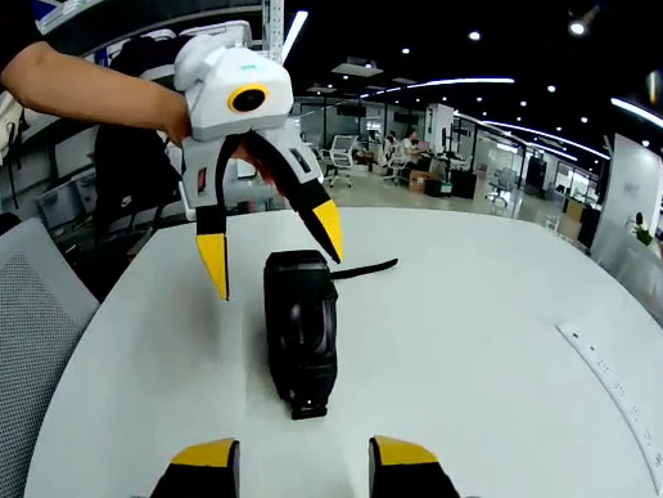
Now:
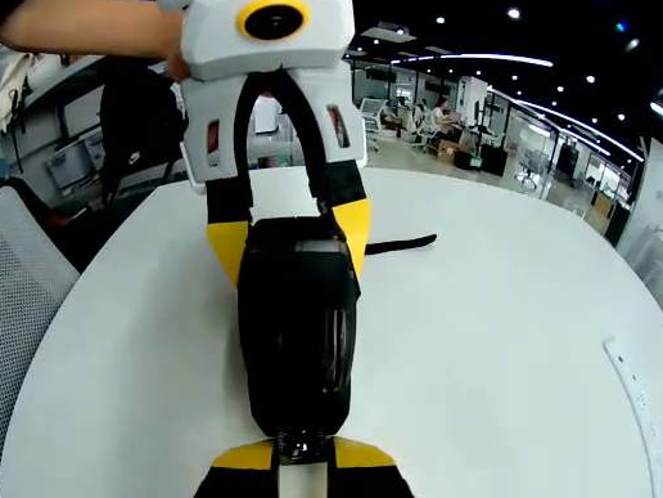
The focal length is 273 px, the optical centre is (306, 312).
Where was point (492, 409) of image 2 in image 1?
[454, 378]
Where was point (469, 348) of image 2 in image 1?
[430, 337]
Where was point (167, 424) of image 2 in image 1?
[205, 406]
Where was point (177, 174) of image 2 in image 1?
[168, 217]
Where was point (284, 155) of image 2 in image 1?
[263, 198]
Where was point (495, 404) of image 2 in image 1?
[455, 374]
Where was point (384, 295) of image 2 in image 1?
[361, 306]
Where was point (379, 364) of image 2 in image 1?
[361, 352]
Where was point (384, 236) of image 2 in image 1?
[357, 263]
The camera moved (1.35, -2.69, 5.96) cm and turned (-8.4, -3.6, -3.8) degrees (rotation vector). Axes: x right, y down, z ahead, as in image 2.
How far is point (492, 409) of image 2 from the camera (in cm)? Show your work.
Same point in image 1: (454, 378)
Lens distortion: too large to triangulate
Depth by eye ≈ 13.2 cm
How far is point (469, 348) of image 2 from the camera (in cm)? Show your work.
Same point in image 1: (430, 337)
Lens distortion: too large to triangulate
Depth by eye ≈ 16.5 cm
